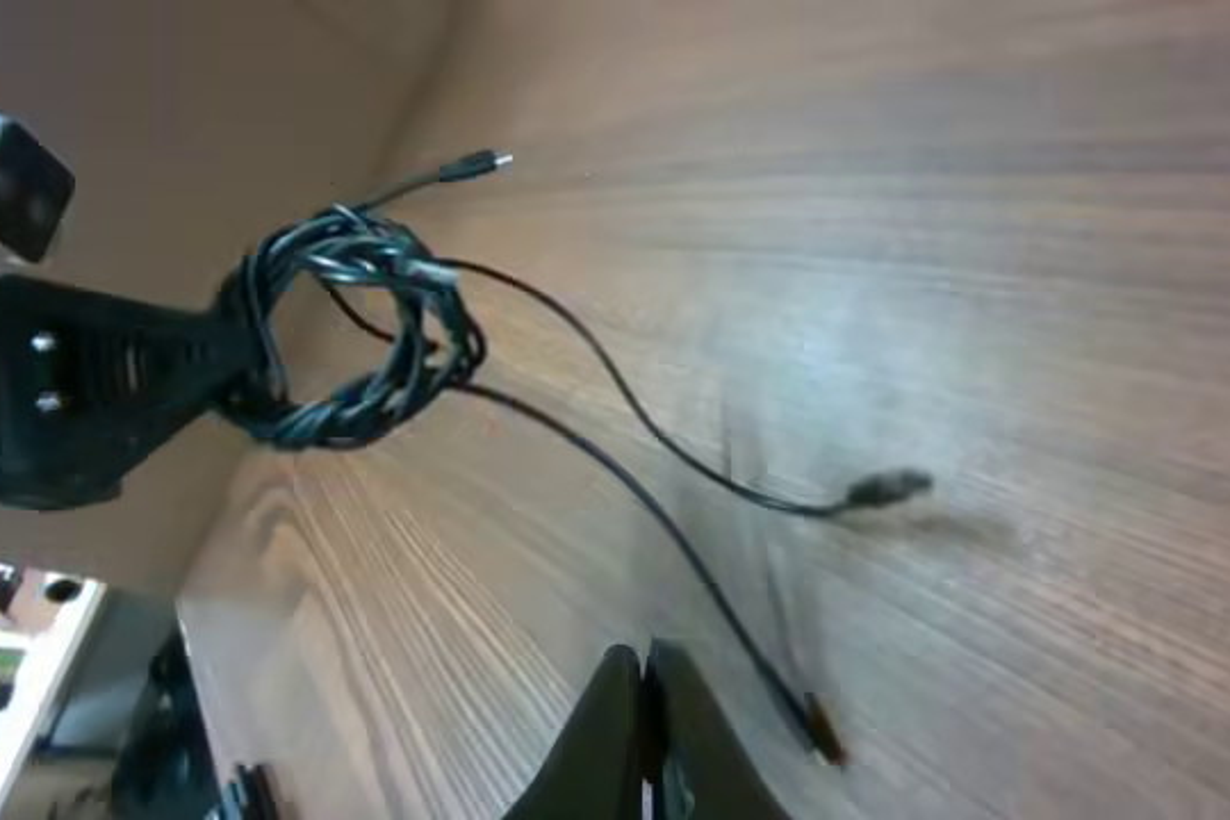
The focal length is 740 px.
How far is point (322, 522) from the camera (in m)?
0.631
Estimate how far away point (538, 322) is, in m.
0.490
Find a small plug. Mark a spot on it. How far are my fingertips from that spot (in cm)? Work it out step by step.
Where the fingertips would meet: at (649, 679), depth ≈ 9.5 cm
Small plug: at (889, 488), depth ≈ 27.3 cm
Ahead = object depth - fingertip depth = 27.3 - 9.5 = 17.8 cm
Right of the fingertips ≈ 8.8 cm
Down from the fingertips ≈ -0.5 cm
Straight-line distance = sqrt(ahead^2 + right^2 + down^2) = sqrt(17.8^2 + 8.8^2 + (-0.5)^2) = 19.9 cm
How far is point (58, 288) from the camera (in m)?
0.239
